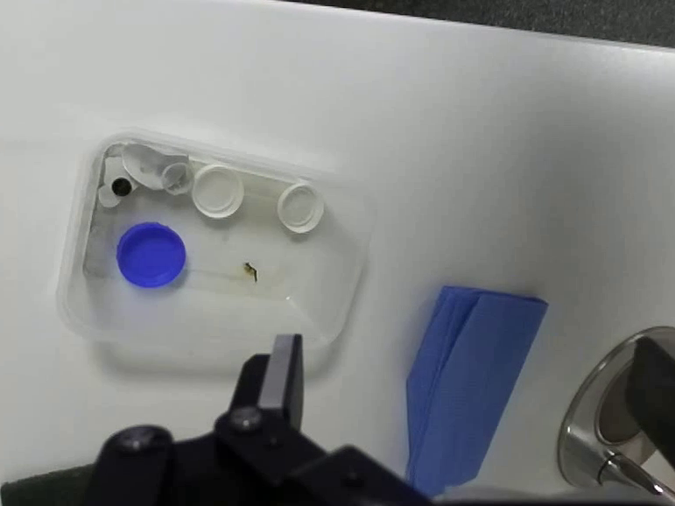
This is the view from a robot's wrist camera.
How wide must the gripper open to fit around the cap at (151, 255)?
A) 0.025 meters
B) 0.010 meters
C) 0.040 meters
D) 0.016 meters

C)

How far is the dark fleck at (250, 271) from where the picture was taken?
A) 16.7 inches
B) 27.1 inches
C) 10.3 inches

A)

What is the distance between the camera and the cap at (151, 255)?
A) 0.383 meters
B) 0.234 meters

A)

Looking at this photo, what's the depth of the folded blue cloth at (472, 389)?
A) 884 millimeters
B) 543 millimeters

B)

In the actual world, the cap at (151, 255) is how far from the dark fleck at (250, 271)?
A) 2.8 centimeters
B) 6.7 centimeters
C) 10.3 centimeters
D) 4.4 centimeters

B)

